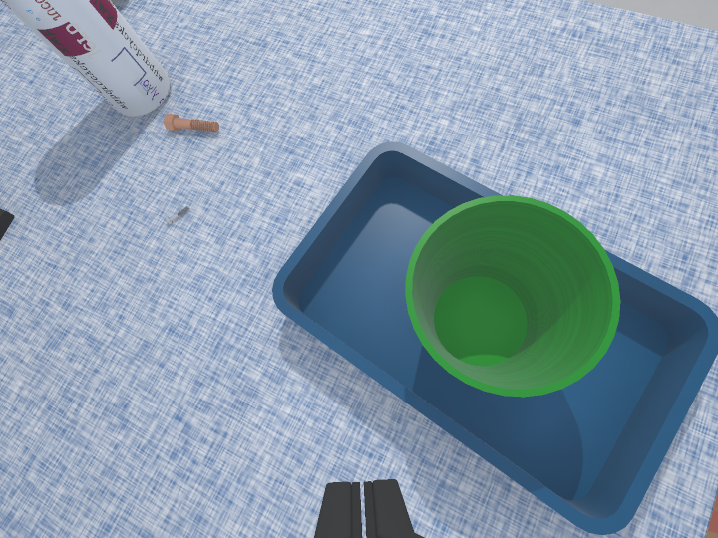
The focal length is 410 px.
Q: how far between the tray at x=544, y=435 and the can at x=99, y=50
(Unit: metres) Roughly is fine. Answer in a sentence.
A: The distance from the tray at x=544, y=435 to the can at x=99, y=50 is 0.38 m.
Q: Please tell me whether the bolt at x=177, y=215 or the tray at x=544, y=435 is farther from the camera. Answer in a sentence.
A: Of the bolt at x=177, y=215 and the tray at x=544, y=435, the camera is farther from the bolt.
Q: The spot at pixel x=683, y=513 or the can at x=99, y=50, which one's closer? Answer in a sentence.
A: Weighing the can at x=99, y=50 against the spot at pixel x=683, y=513 for camera distance, the nearer is the spot at pixel x=683, y=513.
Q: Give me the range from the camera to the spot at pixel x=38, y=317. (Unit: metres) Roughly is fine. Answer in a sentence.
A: The estimated depth of the spot at pixel x=38, y=317 from the camera is 0.31 m.
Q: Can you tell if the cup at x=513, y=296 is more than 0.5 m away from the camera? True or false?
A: false
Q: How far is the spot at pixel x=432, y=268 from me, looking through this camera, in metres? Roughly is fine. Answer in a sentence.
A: In this image, the depth of the spot at pixel x=432, y=268 is roughly 0.22 m.
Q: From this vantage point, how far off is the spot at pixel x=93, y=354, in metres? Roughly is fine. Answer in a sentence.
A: By my estimate, the spot at pixel x=93, y=354 is 0.29 m from the camera.
